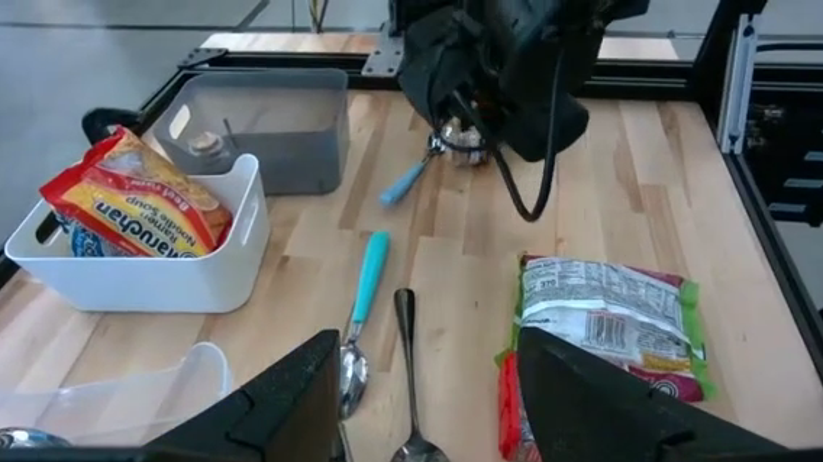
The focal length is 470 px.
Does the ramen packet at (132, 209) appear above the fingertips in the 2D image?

Yes.

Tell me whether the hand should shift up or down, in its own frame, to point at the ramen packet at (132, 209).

Down.

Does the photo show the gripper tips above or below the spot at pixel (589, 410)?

Above.

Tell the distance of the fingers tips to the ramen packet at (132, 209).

Roughly 36.4 centimeters.

